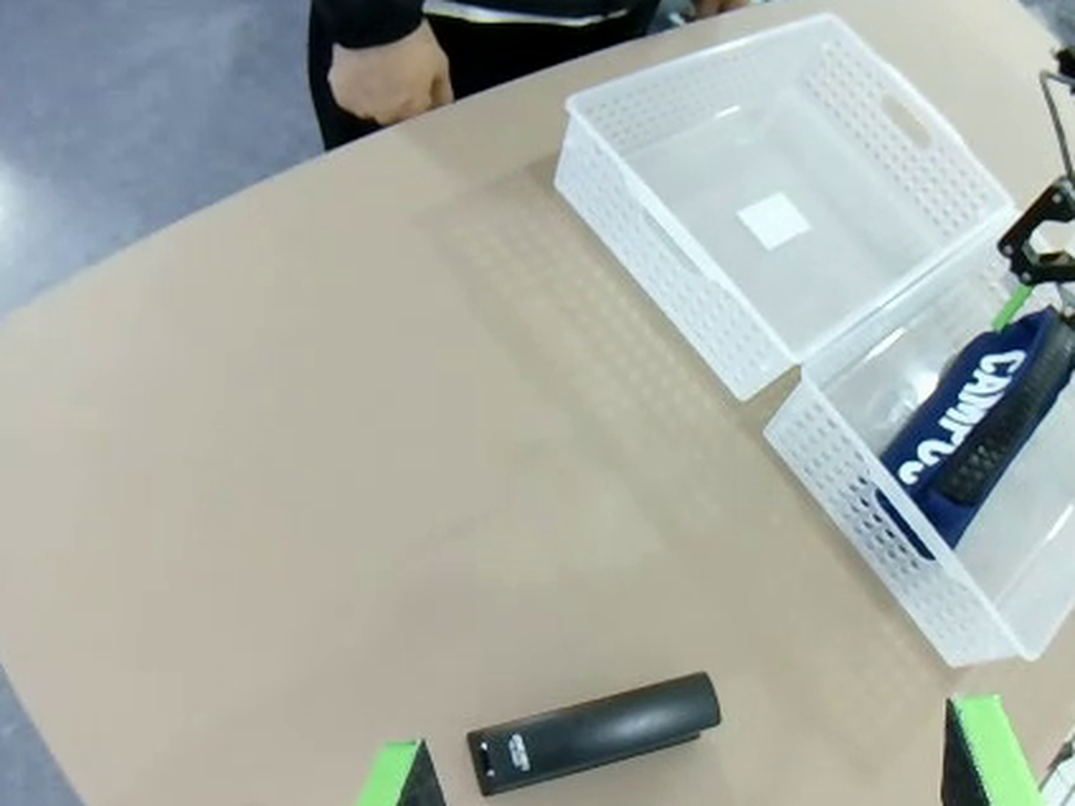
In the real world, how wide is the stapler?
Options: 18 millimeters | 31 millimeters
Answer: 31 millimeters
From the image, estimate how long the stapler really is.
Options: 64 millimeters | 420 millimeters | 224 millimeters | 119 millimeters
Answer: 119 millimeters
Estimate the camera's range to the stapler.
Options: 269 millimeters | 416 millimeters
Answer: 416 millimeters
